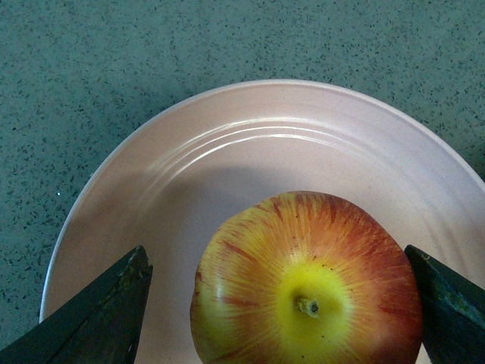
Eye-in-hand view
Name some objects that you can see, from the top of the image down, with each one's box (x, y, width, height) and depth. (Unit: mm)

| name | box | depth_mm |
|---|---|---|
| pink plate | [41, 80, 444, 284] | 159 |
| red yellow apple | [190, 191, 232, 173] | 80 |

